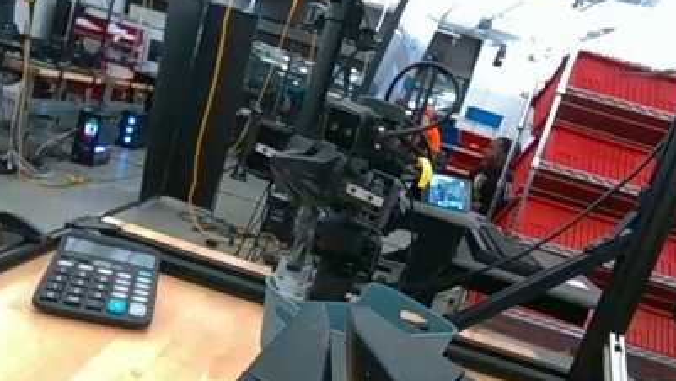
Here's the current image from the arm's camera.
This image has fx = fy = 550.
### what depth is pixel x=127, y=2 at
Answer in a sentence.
In this image, the depth of pixel x=127, y=2 is roughly 526.1 cm.

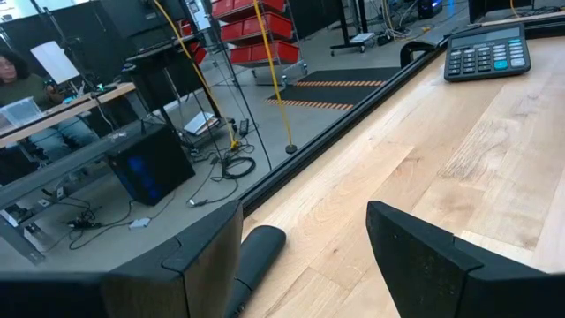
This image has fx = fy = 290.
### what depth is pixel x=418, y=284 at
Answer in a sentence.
In this image, the depth of pixel x=418, y=284 is roughly 7.6 cm.

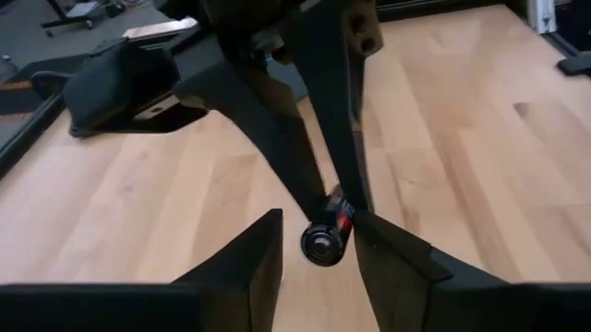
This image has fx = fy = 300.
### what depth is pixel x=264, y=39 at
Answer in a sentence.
In this image, the depth of pixel x=264, y=39 is roughly 11.9 cm.

